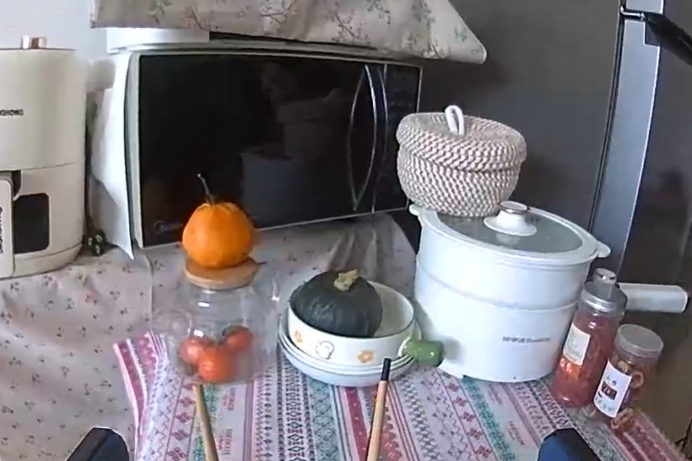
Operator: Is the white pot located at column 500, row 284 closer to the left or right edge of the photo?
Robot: Right
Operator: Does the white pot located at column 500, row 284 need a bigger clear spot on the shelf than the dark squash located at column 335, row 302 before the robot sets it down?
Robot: Yes
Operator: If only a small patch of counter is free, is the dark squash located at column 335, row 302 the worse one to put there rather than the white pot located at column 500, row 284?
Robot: No
